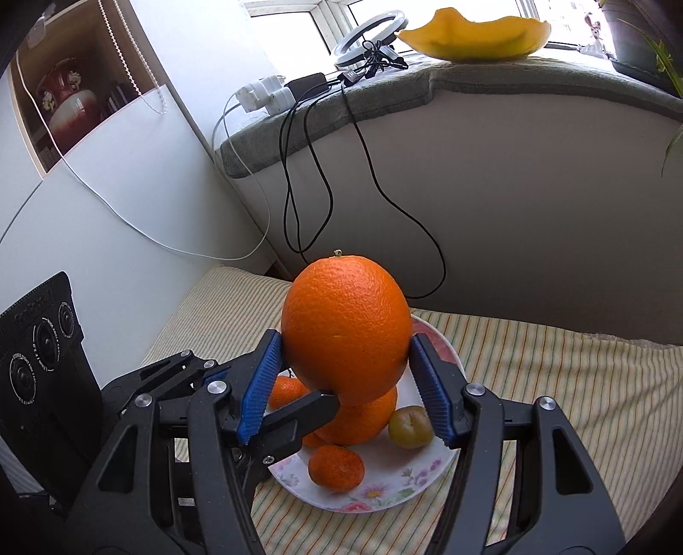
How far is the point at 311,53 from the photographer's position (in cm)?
71.4

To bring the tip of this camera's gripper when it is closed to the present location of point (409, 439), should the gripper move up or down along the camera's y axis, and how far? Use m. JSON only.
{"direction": "down", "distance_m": 0.075}

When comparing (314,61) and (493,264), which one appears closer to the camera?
(493,264)

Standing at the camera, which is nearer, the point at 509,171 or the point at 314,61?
the point at 509,171

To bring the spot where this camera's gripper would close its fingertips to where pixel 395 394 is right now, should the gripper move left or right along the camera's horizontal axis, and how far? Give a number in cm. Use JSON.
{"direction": "right", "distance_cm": 3.6}

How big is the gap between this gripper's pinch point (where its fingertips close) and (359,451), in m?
0.11

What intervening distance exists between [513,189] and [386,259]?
24.6cm

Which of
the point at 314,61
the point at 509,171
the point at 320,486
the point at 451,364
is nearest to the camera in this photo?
the point at 451,364

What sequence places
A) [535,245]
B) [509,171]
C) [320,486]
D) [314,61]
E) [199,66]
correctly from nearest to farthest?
[320,486] → [509,171] → [535,245] → [199,66] → [314,61]

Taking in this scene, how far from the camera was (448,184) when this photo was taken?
0.28 meters

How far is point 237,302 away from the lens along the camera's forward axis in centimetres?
38.4

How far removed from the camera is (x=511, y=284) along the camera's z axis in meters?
0.34

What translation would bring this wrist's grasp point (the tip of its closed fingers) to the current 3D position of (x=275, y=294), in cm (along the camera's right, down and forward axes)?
(-9.5, -0.2, 22.7)

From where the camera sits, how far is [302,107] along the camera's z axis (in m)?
0.30

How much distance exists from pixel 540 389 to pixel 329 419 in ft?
0.56

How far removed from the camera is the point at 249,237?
23.24 inches

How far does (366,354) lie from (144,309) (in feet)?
1.64

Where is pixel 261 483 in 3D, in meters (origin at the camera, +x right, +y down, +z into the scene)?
(-0.077, 0.201, 0.178)

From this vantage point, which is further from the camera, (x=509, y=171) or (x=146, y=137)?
(x=146, y=137)

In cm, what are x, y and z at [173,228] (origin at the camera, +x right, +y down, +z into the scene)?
(-33.7, -8.2, 43.7)

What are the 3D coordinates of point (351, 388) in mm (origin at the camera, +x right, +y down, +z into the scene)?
(3, 50, 102)

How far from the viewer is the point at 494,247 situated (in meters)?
0.32

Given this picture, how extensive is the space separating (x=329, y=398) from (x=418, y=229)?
1.006 feet

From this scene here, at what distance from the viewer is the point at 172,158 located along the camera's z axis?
40.6 centimetres

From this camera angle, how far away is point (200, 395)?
2.68 inches

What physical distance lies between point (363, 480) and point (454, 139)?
323mm

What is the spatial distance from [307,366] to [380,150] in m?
0.27
